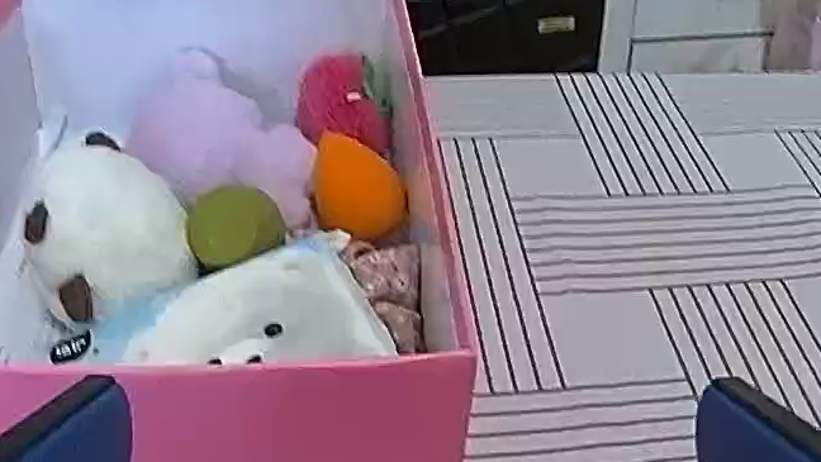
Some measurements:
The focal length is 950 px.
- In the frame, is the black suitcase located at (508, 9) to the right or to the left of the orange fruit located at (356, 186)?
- Right.
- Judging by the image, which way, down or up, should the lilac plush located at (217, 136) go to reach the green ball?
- Down.
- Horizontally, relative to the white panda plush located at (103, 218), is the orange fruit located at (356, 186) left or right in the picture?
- Right.
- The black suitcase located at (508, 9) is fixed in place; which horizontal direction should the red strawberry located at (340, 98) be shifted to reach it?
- Right.
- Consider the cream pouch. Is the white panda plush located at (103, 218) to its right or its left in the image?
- Left.
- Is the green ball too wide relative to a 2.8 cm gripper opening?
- Yes.
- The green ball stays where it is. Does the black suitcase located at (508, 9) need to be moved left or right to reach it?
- Left.
